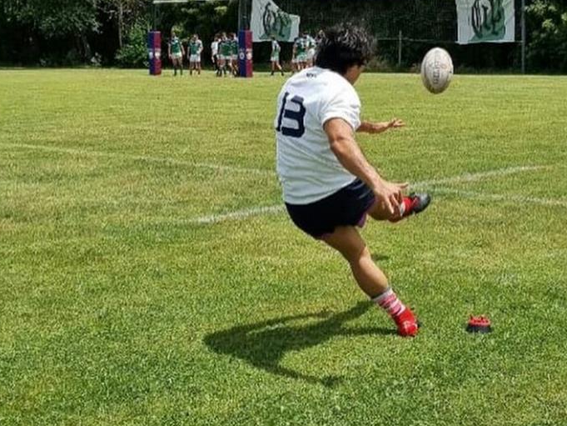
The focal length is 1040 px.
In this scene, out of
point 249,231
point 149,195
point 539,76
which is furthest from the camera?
point 539,76

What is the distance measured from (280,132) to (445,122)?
9.83m

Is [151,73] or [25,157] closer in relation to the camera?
[25,157]

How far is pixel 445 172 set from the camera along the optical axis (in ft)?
32.0

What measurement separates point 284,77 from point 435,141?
19317 mm

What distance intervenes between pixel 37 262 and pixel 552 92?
609 inches

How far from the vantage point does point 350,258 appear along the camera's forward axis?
16.0 ft

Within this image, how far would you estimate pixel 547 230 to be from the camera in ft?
23.0

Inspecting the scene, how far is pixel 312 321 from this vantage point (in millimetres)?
5119

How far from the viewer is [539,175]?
30.8 feet

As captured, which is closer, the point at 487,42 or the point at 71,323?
the point at 71,323

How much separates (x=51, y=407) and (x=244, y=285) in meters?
1.91

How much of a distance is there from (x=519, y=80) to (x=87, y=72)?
569 inches

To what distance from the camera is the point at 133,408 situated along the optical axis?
3.99m

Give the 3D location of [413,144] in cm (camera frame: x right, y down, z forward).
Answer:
(150, -79, 1198)

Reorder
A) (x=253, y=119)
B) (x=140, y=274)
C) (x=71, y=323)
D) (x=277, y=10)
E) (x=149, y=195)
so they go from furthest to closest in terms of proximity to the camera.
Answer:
(x=277, y=10), (x=253, y=119), (x=149, y=195), (x=140, y=274), (x=71, y=323)

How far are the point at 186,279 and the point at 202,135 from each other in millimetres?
7551

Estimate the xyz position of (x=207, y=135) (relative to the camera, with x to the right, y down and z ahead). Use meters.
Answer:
(-0.97, -0.99, 13.31)

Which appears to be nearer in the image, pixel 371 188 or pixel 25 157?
pixel 371 188

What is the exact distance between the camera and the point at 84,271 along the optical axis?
20.2 ft

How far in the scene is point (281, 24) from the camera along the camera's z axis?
36.3 m

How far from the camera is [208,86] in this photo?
25.1m

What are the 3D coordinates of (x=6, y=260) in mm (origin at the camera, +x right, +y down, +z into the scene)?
(-1711, 293, 6461)
